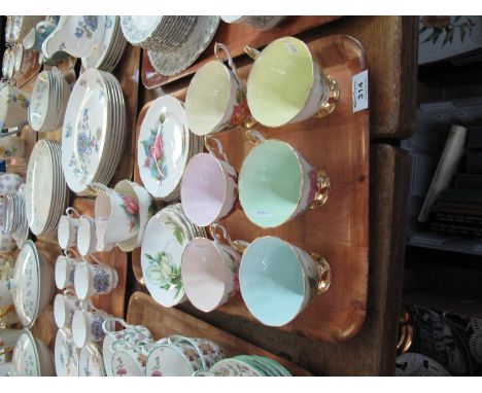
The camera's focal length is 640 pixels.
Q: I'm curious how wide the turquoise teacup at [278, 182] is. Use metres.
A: around 0.090 m
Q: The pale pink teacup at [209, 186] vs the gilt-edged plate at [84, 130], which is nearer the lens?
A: the pale pink teacup
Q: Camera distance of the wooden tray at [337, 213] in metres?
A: around 0.662 m
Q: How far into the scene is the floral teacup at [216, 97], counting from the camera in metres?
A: around 0.764 m
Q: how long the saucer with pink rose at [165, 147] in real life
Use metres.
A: around 0.146 m
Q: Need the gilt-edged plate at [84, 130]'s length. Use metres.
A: around 0.216 m
